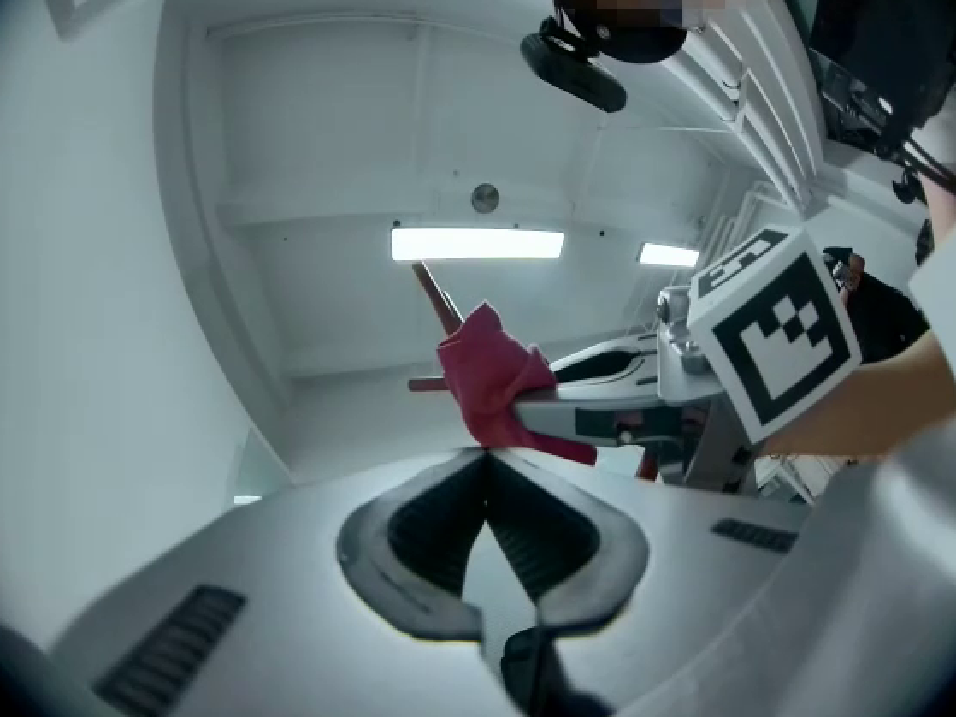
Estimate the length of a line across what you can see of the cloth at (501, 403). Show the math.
Physical size ≈ 6.9 cm
Edges: (466, 423), (553, 375)
Apparent size = sqrt((553 - 466)^2 + (423 - 375)^2) = 99 px
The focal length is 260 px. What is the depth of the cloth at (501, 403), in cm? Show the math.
Distance from the camera = focal length * physical size / apparent size = 260 * 6.9 / 99 = 18.1 cm
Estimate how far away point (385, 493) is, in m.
0.066
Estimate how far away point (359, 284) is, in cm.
176.5
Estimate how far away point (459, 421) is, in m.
2.140
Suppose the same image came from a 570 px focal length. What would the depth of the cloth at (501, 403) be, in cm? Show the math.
Distance from the camera = focal length * physical size / apparent size = 570 * 6.9 / 99 = 39.7 cm
